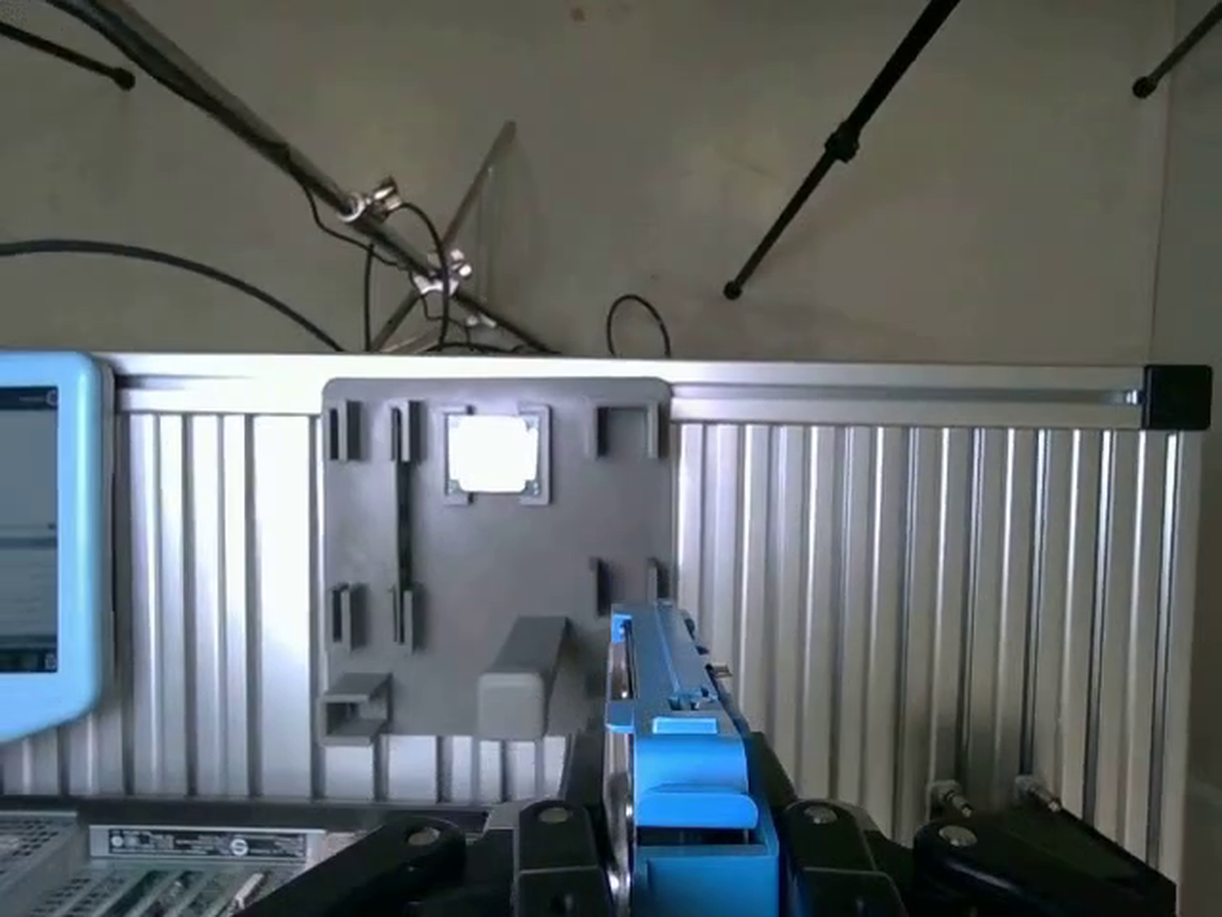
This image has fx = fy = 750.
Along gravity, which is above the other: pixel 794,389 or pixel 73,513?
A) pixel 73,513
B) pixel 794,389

A

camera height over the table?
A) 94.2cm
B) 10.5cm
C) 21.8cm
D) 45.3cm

D

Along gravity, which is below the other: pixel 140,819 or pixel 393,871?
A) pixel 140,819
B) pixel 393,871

A

